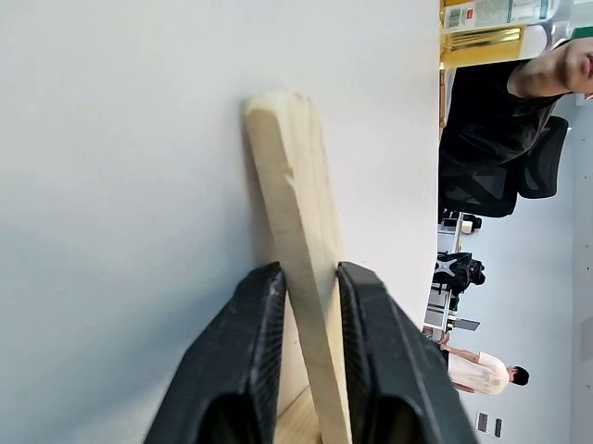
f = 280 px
The depth of the spot at (335, 399) exceeds that of the short crossbar at (292, 185) by 3 cm.
The distance between the lens and the spot at (233, 117) is 8 cm.
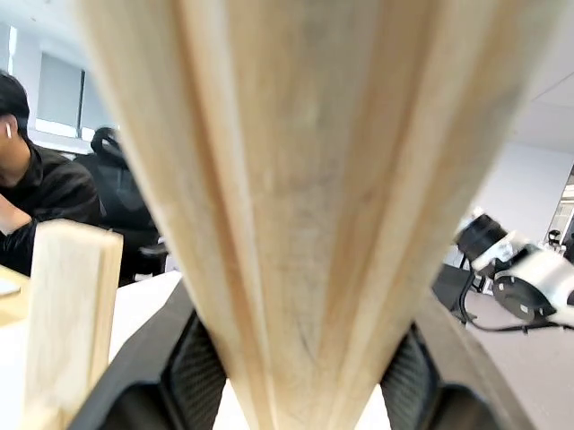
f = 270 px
The distance between the lens and the spot at (324, 363) is 6 cm.
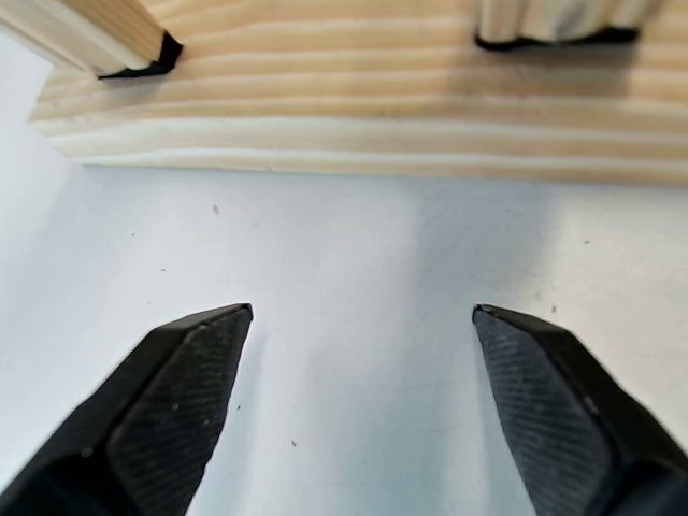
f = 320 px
The distance between the lens and the seat board at (324, 119) is 11 cm.
